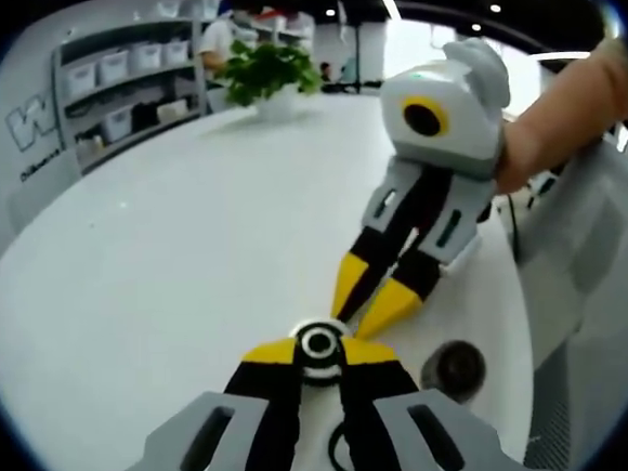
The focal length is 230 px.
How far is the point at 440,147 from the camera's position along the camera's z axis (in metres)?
0.114

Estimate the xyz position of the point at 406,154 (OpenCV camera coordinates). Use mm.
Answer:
(66, -58, 148)

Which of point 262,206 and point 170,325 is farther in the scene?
point 262,206

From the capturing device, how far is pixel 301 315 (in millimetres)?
159

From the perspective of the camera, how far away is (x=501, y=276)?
0.172 metres

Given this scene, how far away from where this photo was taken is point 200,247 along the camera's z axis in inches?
8.57

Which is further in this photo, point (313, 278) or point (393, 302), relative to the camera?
point (313, 278)

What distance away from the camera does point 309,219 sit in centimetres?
25.0

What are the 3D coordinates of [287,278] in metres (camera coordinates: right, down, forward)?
(-0.022, 0.035, 0.186)

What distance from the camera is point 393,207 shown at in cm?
14.8

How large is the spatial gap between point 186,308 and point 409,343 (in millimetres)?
171

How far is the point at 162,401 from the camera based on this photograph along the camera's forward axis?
0.098m

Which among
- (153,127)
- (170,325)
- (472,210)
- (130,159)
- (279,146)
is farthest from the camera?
(153,127)

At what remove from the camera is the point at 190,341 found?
0.138 m

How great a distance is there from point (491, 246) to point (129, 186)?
0.627m

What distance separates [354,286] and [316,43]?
526.8cm

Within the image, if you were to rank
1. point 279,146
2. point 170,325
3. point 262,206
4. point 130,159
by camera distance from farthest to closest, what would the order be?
point 130,159 → point 279,146 → point 262,206 → point 170,325

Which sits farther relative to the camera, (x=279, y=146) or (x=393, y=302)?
(x=279, y=146)

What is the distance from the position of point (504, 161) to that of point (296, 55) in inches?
27.04

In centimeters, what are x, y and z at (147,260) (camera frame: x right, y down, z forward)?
(-17.9, 2.7, 20.1)

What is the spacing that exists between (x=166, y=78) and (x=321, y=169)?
8.440 ft

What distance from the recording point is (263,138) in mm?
525

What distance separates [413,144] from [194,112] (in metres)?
2.455
